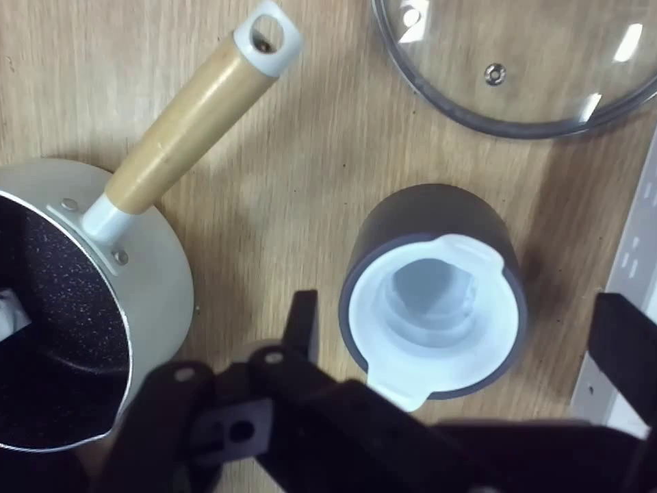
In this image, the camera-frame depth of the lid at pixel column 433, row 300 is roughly twenty-nine centimetres.
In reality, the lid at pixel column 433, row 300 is eight centimetres wide.
